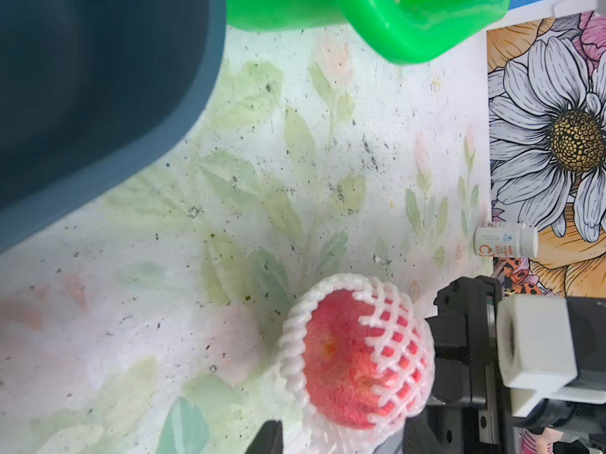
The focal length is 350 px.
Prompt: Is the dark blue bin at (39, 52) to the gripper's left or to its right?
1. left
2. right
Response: 1

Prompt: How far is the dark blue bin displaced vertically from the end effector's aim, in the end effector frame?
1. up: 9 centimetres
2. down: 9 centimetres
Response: 1

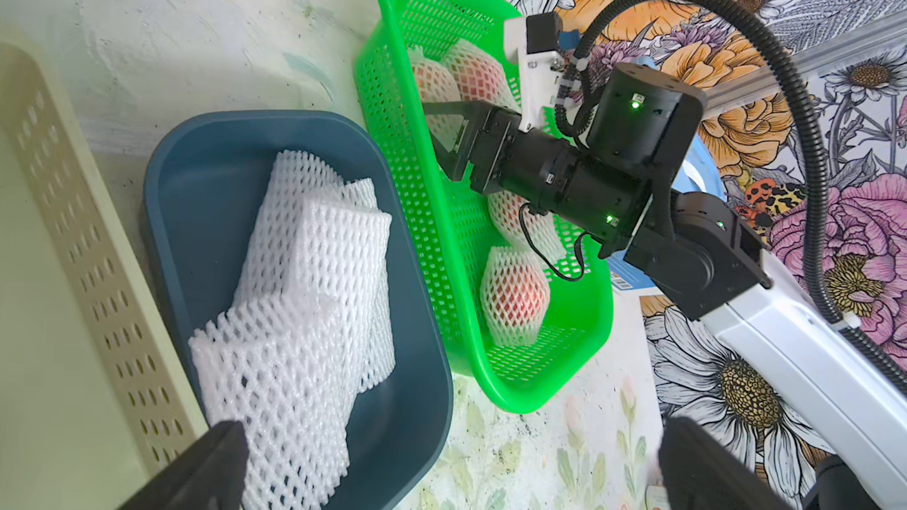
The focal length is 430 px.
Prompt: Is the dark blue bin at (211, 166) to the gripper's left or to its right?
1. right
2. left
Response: 2

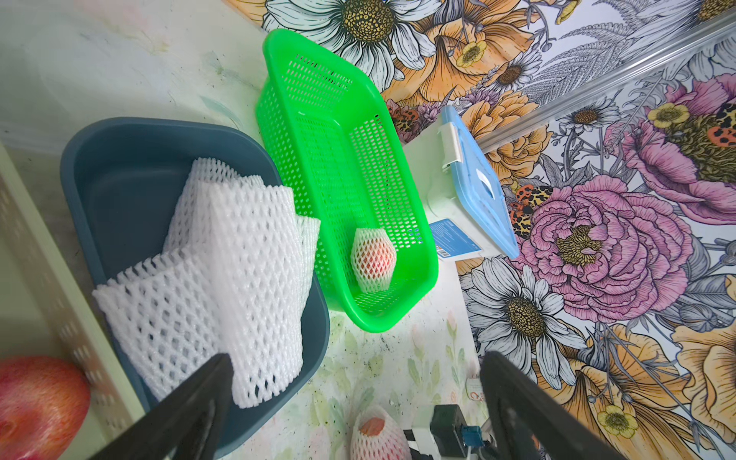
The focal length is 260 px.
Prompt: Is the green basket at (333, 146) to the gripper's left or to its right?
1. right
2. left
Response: 2

